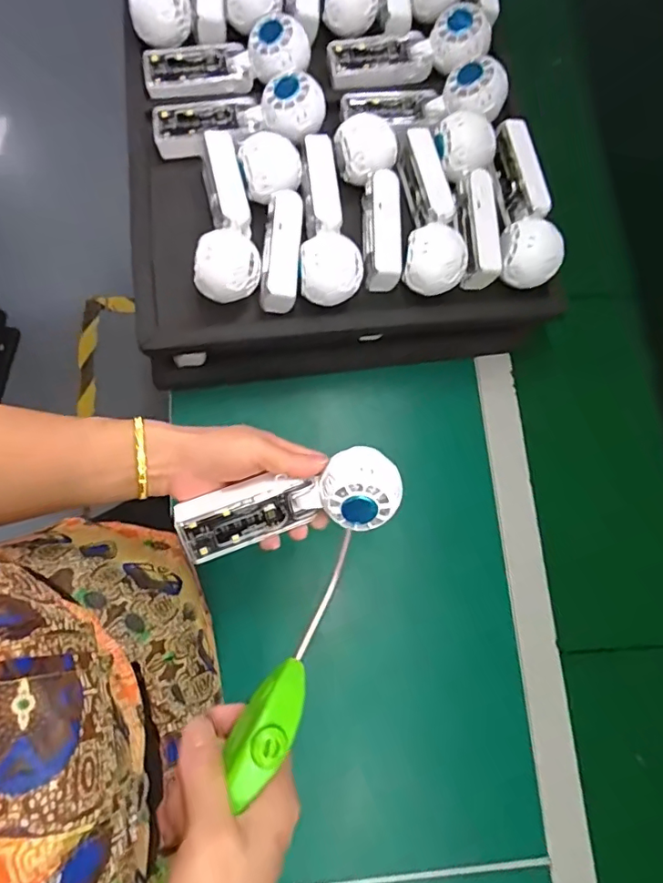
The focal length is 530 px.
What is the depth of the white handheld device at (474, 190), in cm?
52.7
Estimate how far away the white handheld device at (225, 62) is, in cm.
54.6
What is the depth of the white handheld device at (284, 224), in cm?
50.8
